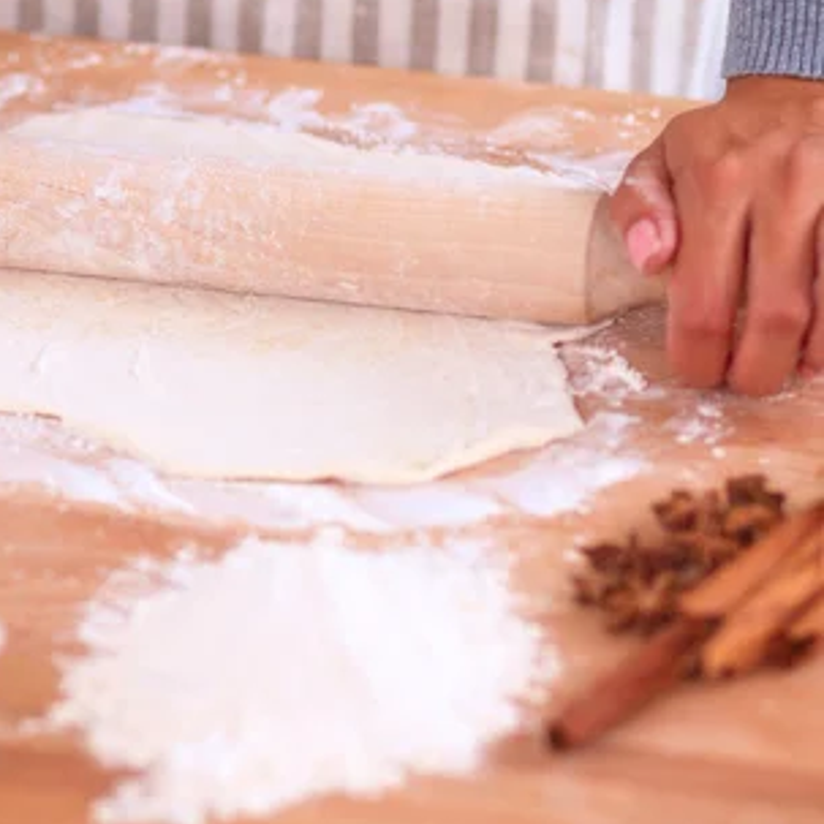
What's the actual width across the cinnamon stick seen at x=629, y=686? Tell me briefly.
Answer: Approximately 0.5 inches.
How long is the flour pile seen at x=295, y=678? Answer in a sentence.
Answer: I'd say 5.7 inches.
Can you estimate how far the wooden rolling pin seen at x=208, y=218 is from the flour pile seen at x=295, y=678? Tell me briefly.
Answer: Roughly 10.2 inches.
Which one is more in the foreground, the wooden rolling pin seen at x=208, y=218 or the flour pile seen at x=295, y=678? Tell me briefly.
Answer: The flour pile, I think.
